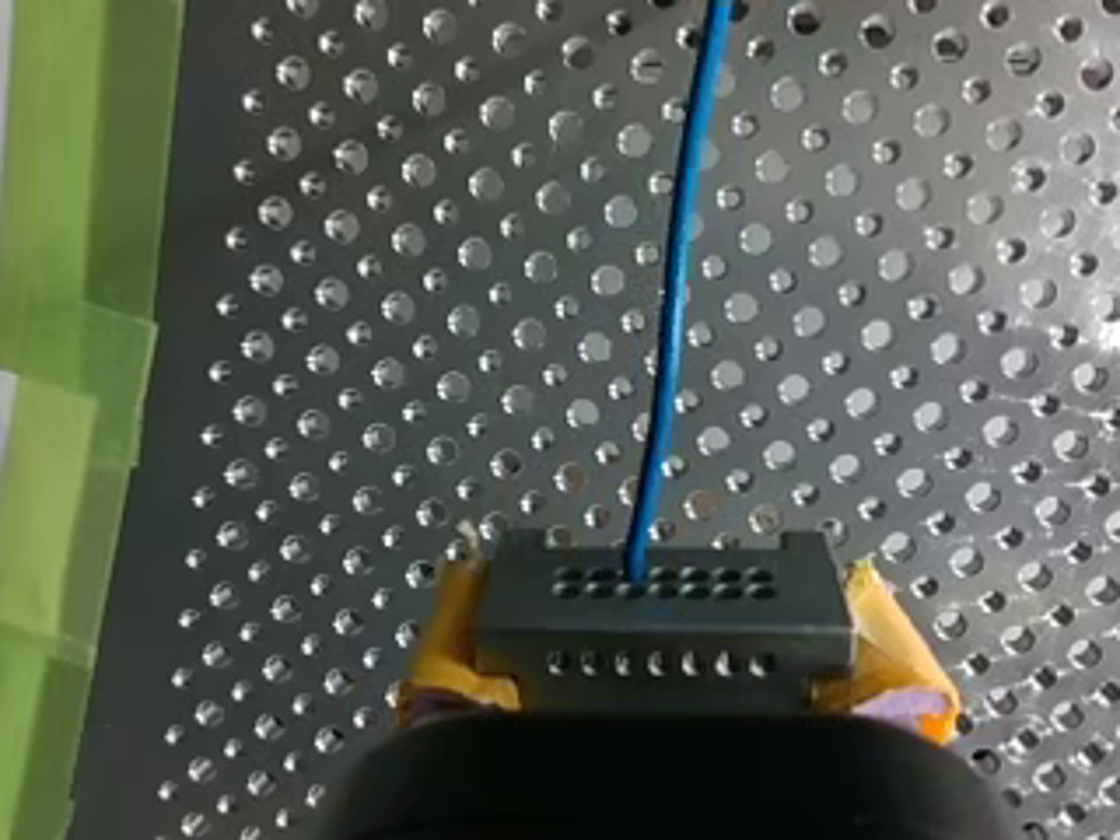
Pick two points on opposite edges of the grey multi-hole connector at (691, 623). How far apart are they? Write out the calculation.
True size ≈ 4.1 cm
Edge pixels: (477, 623), (848, 623)
Size in the image = 848 - 477 = 371 px
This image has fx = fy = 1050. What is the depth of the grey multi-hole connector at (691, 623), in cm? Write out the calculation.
Depth = focal length * true size / size in the image = 1050 * 4.1 / 371 = 11.6 cm
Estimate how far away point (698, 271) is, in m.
0.30
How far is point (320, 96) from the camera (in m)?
0.30
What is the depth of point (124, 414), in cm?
32.5
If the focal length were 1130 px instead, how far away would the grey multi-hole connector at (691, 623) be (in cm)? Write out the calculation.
Depth = focal length * true size / size in the image = 1130 * 4.1 / 371 = 12.5 cm
